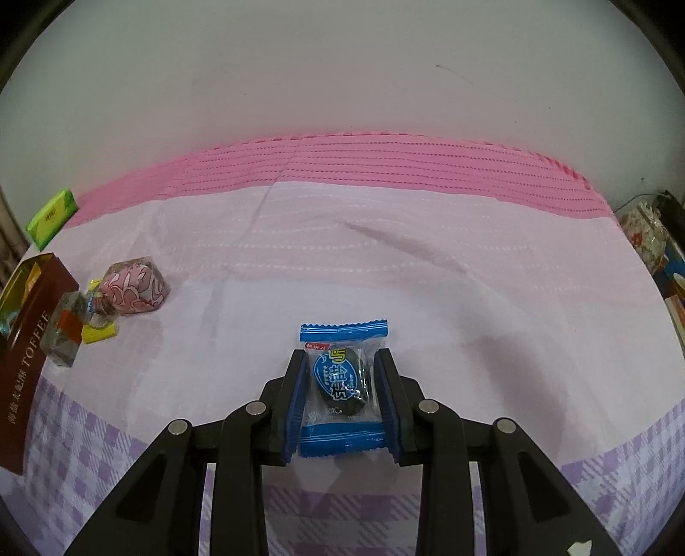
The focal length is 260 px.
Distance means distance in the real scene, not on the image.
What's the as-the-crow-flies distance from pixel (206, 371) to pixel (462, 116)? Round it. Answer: Approximately 42 centimeters.
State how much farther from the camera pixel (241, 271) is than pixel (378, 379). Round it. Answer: Around 7 centimeters, I think.
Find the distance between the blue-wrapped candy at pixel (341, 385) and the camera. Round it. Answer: The camera is 10 centimeters from the blue-wrapped candy at pixel (341, 385).
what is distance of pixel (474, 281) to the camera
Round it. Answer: It's about 15 centimeters away.
